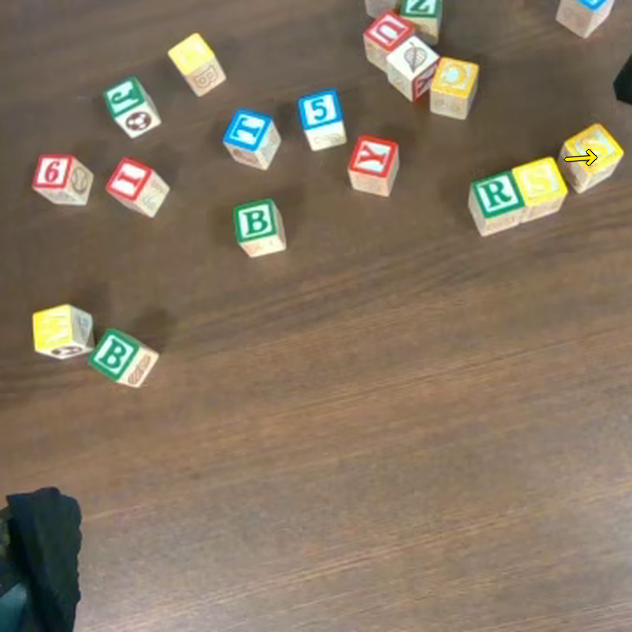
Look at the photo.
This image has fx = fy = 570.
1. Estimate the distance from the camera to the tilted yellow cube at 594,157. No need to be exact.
About 394 mm.
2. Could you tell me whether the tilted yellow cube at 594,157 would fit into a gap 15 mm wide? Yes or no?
No.
